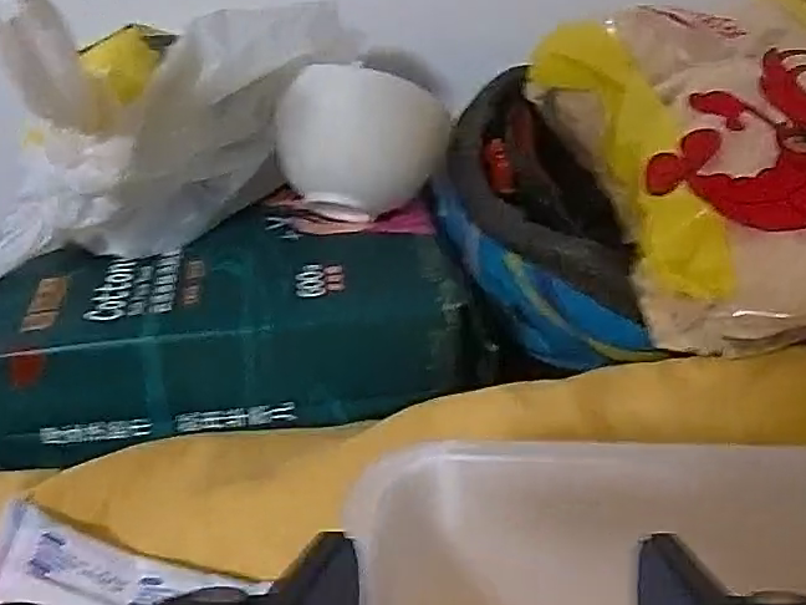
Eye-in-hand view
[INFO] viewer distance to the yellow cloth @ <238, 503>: 39.8 cm
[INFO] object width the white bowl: 8.9 cm
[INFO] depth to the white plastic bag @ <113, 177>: 39.8 cm
